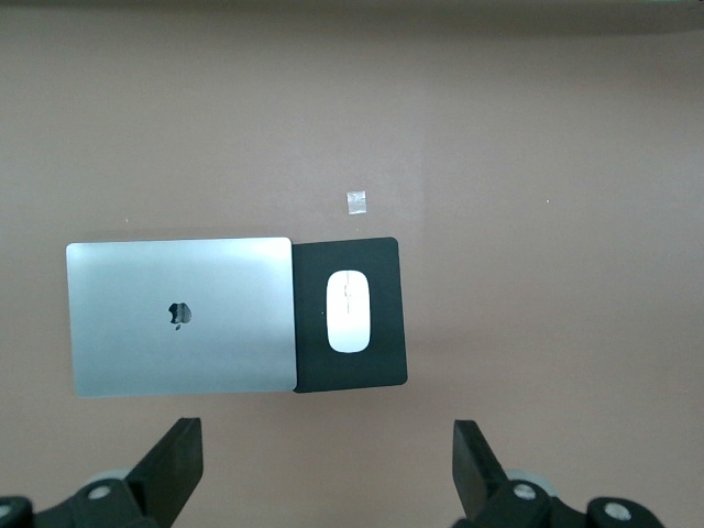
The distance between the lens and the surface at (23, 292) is 58 cm.
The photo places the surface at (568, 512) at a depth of 10 cm.
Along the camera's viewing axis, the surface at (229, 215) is 58 cm out.
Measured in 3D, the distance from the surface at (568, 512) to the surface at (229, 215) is 54 cm.
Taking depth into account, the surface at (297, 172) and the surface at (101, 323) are 33 cm apart.
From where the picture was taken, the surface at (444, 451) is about 60 cm away.
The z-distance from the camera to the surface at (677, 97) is 58 cm.
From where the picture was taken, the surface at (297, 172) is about 58 cm away.
